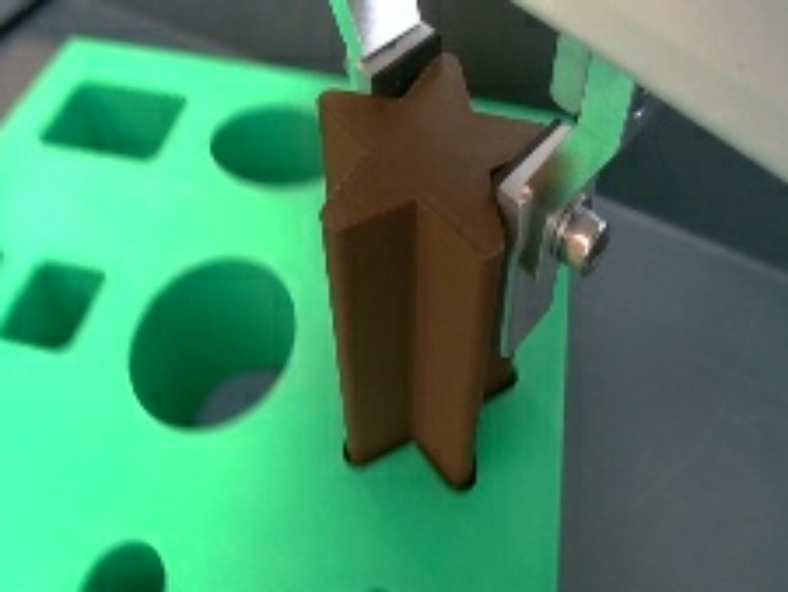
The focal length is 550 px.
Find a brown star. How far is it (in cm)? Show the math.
Position in the image: (411, 218)
Opposite edges: (332, 275), (503, 270)
Size in the image = √((503 − 332)² + (275 − 270)²) = 171 px
Physical size ≈ 3.7 cm
Distance = focal length × physical size / size in the image = 550 × 3.7 / 171 = 11.9 cm
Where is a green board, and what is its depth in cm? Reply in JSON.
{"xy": [173, 590], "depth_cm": 13.9}
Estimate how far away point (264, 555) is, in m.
0.143
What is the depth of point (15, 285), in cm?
18.1
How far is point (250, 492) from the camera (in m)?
0.152
